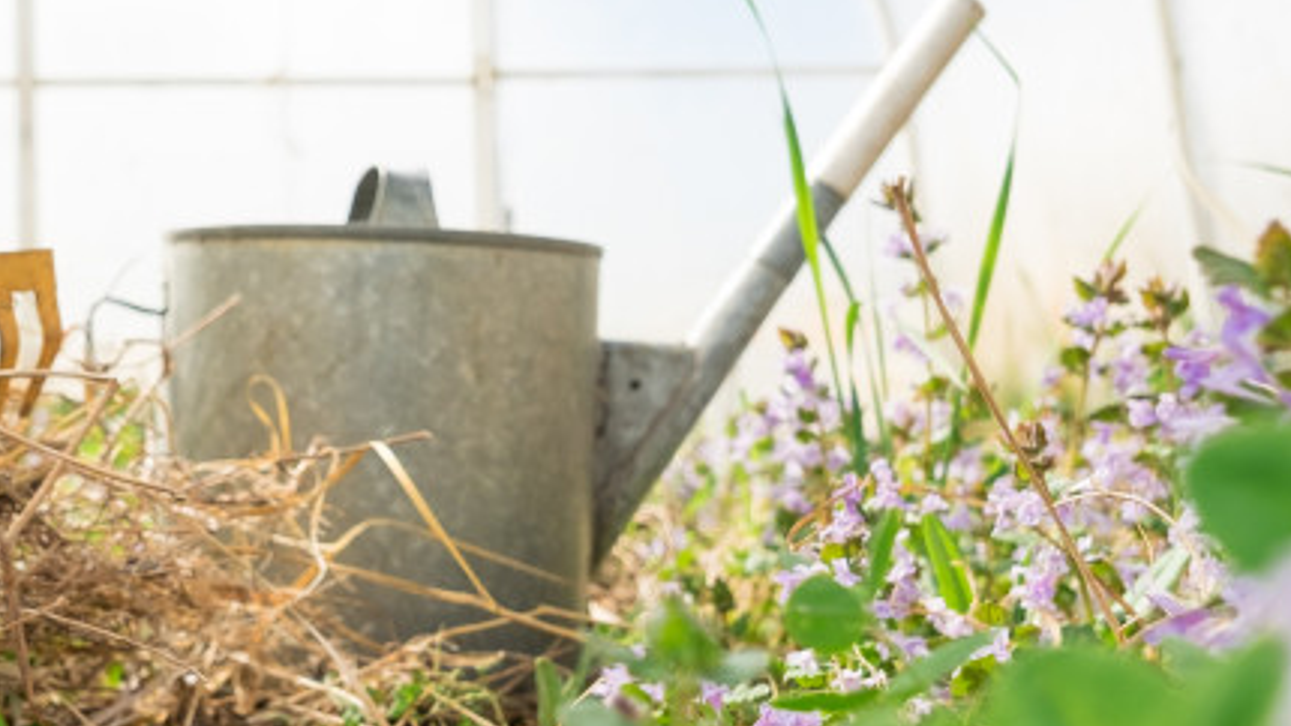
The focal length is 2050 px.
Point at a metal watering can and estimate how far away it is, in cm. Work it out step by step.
Location: (478, 379)
Endpoints: (184, 457), (977, 25)
Span in the image = √((977 − 184)² + (457 − 25)²) = 903 px
Physical span ≈ 54.4 cm
Distance from the camera = focal length × physical span ÷ span in the image = 2050 × 54.4 ÷ 903 = 123.5 cm
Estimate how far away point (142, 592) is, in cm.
89.1
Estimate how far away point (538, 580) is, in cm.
126.9
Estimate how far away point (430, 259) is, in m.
1.21
